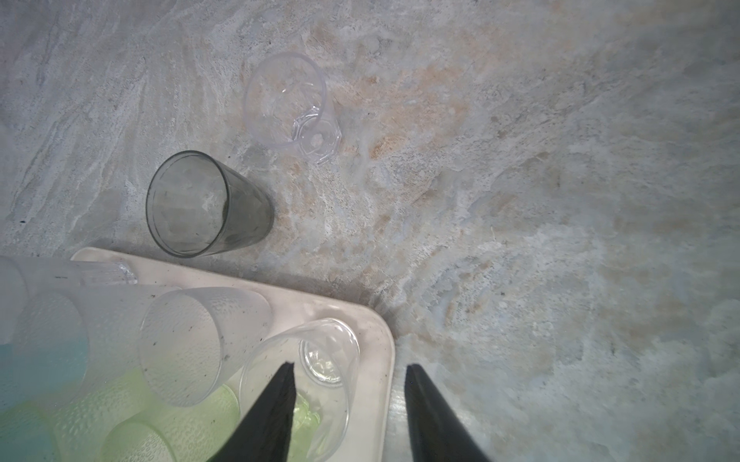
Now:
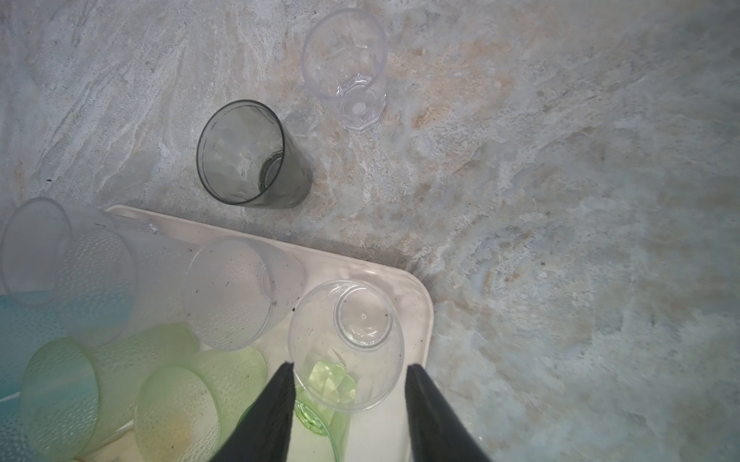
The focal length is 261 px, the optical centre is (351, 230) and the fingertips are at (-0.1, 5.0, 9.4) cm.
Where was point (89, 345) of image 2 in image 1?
[46, 409]
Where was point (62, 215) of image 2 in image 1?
[18, 273]
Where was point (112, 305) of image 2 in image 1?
[65, 369]
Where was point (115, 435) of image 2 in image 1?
out of view
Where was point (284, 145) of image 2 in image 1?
[228, 195]
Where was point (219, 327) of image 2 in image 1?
[178, 378]
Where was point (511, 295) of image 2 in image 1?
[473, 326]
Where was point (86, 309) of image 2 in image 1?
[42, 371]
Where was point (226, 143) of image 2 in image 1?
[174, 193]
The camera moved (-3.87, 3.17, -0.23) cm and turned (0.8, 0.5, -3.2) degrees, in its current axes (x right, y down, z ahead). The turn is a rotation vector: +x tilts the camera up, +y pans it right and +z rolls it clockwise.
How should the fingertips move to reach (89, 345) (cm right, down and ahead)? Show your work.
Match in image 1: (46, 409)
Lens distortion: small
Without the rotation = (46, 409) rotated by (-0.8, -0.5, 3.2) degrees = (28, 399)
Disparity in x = 28 - 89 = -61 px
Pixels from centre = 28 - 351 = -323 px
Depth = (focal length × move right - pixels from centre × move ahead) / disparity = (261 × (-3.87) - (-323) × (-0.23)) / (-61) = (-1010.07 - 74.29) / (-61) = -1084.36 / (-61) = 17.8 cm
Right of the camera ≈ -17.9 cm
Down from the camera ≈ 7.4 cm
From the fingertips = (right, down, depth) - fingertips = (-17.9, 7.4, 17.8) - (-0.1, 5.0, 9.4) = (-17.8, 2.4, 8.4) cm
Between the fingers? no
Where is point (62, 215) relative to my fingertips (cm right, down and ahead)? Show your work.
Match in image 1: (18, 273)
Lens distortion: small
Without the rotation = (18, 273) rotated by (-0.8, -0.5, 3.2) degrees = (9, 258)
Disparity in x = 9 - 62 = -53 px
Pixels from centre = 9 - 351 = -342 px
Depth = (focal length × move right - pixels from centre × move ahead) / disparity = (261 × (-3.87) - (-342) × (-0.23)) / (-53) = (-1010.07 - 78.66) / (-53) = -1088.73 / (-53) = 20.5 cm
Right of the camera = (x - centre x) × depth / focal length = (62 - 351) × 20.5 / 261 = -22.7 cm
Down from the camera = (y - centre y) × depth / focal length = (215 - 230) × 20.5 / 261 = -1.2 cm
From the fingertips = (right, down, depth) - fingertips = (-22.7, -1.2, 20.5) - (-0.1, 5.0, 9.4) = (-22.6, -6.2, 11.1) cm
Between the fingers? no
